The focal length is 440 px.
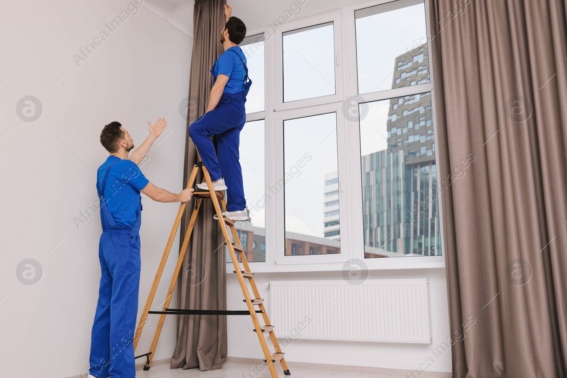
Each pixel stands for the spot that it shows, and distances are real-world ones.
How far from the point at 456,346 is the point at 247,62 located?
114 inches

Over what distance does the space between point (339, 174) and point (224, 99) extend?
110 cm

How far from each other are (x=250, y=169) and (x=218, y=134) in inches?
29.7

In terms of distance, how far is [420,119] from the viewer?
11.1 feet

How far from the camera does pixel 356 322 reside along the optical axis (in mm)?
3129

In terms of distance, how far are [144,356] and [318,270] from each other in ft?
4.75

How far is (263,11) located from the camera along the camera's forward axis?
3.82 m

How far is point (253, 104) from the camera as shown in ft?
13.0

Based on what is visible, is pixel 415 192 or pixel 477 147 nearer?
pixel 477 147

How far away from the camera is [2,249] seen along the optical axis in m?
2.40

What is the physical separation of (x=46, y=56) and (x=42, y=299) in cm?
153

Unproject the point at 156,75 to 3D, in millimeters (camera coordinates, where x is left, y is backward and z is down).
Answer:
(1085, -3731, -968)

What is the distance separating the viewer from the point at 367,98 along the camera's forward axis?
3.55 metres

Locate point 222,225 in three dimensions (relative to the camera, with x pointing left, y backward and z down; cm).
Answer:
(41, -290, 24)

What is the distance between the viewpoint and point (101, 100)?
3.15m

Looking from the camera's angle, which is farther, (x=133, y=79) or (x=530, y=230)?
(x=133, y=79)

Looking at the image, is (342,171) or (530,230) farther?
(342,171)

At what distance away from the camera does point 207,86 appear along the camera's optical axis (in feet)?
12.2

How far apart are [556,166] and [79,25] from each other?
320cm

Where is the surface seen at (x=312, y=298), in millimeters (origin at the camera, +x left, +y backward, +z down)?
(-214, -3299, 821)

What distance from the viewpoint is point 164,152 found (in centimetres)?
369
